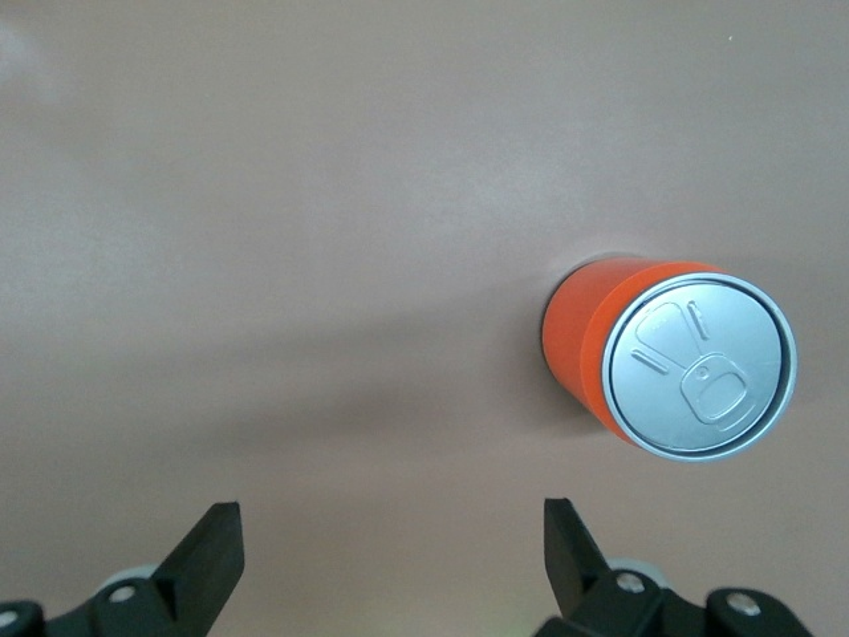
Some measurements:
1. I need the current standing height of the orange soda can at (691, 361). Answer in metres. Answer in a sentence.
Its top is 0.20 m up.
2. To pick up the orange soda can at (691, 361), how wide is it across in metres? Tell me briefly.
Looks like 0.16 m.
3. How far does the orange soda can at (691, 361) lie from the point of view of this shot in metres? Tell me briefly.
About 0.43 m from the camera.
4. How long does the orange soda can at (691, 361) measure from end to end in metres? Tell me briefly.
0.25 m or so.
